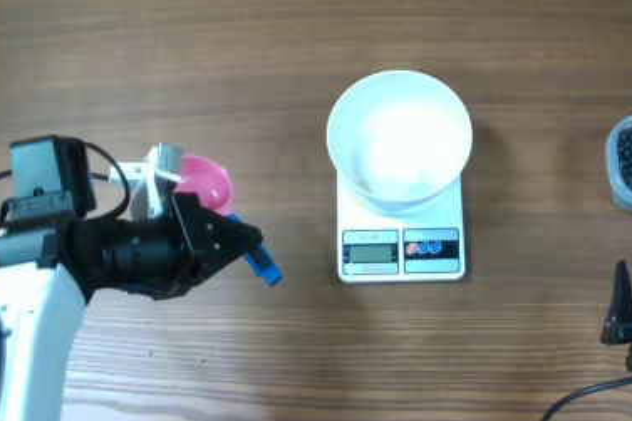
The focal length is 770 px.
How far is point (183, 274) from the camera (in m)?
0.693
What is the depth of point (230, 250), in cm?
71.7
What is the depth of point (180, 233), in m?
0.663
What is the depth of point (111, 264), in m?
0.638
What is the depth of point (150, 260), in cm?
65.9
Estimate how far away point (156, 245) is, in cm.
66.2
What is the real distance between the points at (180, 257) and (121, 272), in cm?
5.1
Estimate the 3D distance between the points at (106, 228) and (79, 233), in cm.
8.7
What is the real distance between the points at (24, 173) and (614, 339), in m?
0.526
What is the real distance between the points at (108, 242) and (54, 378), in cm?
16.8
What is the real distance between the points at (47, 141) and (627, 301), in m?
0.517
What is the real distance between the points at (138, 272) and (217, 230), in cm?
10.3
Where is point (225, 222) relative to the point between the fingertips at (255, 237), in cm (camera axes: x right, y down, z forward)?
-2.4, -1.4, -2.7
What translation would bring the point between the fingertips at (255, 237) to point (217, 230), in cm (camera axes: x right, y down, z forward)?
-3.4, -0.6, -1.9
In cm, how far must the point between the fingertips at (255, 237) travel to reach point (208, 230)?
4.7
